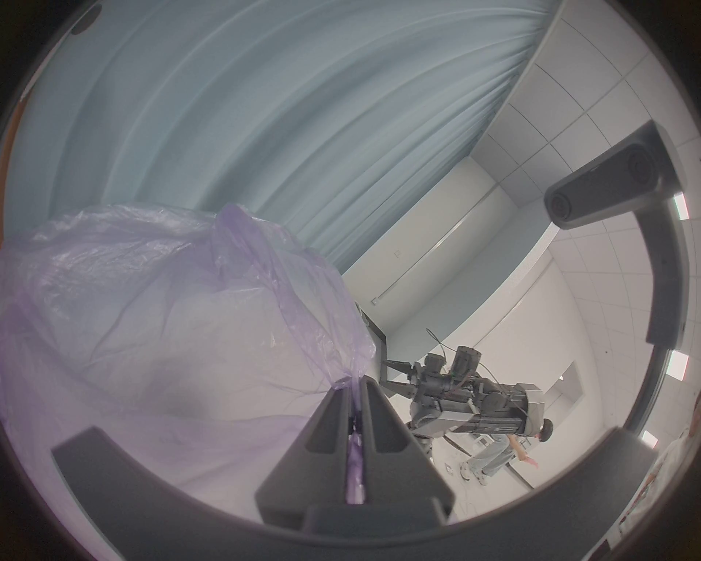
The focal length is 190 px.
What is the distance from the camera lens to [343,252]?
1.610 metres

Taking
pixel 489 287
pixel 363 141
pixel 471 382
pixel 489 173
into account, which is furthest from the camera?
pixel 489 173

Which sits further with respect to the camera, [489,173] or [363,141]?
[489,173]

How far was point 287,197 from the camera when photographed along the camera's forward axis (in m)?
0.601

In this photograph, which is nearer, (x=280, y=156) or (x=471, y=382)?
(x=471, y=382)

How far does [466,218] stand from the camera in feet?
7.129

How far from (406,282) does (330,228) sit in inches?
62.36

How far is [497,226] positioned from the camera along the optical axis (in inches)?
83.60

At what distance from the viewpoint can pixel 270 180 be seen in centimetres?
45.3

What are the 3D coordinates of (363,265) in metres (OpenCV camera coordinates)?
(0.168, -0.198, 2.389)

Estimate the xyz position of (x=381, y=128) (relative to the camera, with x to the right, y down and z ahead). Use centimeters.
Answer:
(11.8, -58.6, 59.7)

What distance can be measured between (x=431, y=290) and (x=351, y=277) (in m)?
1.062

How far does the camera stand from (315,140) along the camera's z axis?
443 millimetres

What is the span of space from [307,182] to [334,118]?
9.30 inches

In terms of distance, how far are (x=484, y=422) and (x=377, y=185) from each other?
115.3cm

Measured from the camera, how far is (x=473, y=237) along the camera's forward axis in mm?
2193

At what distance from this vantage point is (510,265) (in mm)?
1312

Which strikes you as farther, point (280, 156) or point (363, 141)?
point (363, 141)

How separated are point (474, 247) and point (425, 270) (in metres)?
0.765

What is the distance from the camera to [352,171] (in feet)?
2.410

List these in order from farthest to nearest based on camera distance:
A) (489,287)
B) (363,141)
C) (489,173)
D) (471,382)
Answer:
(489,173), (489,287), (363,141), (471,382)

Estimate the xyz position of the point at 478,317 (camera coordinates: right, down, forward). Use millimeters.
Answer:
(1008, 290, 1305)

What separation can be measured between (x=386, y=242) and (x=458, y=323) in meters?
1.328
